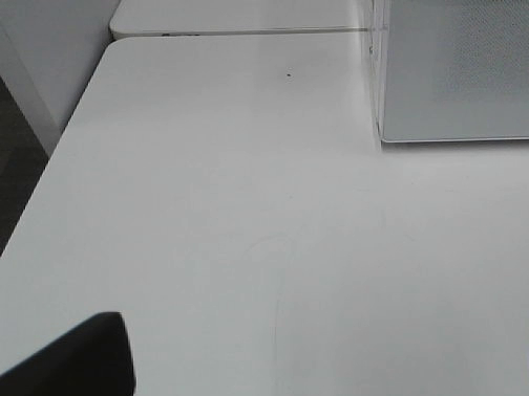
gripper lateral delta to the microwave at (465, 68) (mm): right by 122
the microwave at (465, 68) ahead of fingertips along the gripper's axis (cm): 37.7
